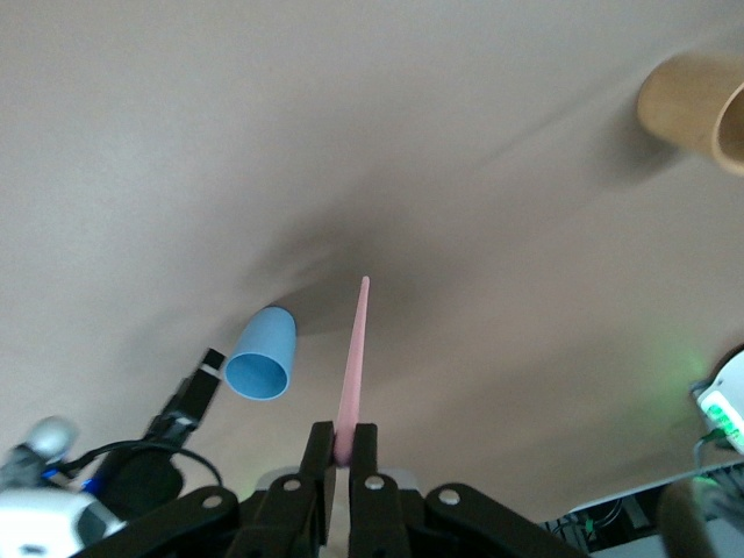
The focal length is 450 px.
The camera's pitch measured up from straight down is 31 degrees.
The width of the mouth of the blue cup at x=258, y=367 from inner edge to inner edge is 0.068 m.
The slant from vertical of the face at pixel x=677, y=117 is 0 degrees.
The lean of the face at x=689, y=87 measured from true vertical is 1 degree.
